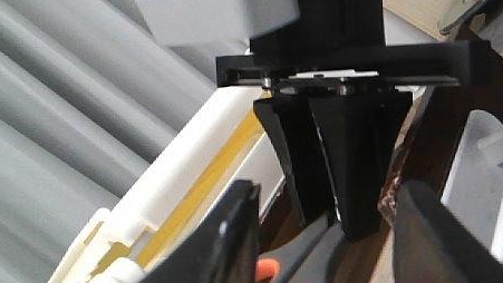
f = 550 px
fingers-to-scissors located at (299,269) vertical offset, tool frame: down 10.1 centimetres
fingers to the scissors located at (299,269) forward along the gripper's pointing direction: 10.2 centimetres
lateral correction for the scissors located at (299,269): left 1.0 centimetres
